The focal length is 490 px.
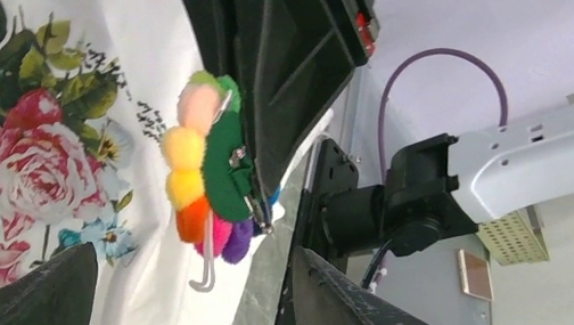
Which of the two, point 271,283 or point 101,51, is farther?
point 271,283

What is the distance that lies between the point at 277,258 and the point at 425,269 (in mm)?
351

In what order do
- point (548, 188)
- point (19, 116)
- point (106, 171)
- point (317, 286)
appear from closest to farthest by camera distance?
point (317, 286)
point (19, 116)
point (106, 171)
point (548, 188)

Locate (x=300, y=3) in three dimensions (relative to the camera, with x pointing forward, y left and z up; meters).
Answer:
(0.216, -0.004, 0.067)

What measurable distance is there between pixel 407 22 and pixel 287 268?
37.6cm

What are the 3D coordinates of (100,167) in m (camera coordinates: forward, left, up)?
(0.314, 0.124, -0.003)

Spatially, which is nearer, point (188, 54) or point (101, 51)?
point (101, 51)

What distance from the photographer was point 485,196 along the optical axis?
41.1 centimetres

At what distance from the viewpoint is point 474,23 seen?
0.653 m

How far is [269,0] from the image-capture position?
19.3 cm

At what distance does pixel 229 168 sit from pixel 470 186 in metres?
0.276

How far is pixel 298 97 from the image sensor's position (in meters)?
0.219

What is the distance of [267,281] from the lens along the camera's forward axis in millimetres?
433

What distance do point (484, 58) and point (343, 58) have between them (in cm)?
52.0

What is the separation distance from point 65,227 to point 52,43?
0.123 metres

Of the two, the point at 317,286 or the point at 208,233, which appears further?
the point at 208,233

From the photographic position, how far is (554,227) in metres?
1.386

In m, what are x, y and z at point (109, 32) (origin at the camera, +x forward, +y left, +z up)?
(0.348, 0.129, 0.094)

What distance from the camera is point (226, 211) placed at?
0.589 ft

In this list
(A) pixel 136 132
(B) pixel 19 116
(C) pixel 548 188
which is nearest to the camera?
(B) pixel 19 116

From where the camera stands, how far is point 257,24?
0.194 m

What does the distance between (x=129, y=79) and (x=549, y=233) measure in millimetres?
1347

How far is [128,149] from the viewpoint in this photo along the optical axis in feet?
1.101
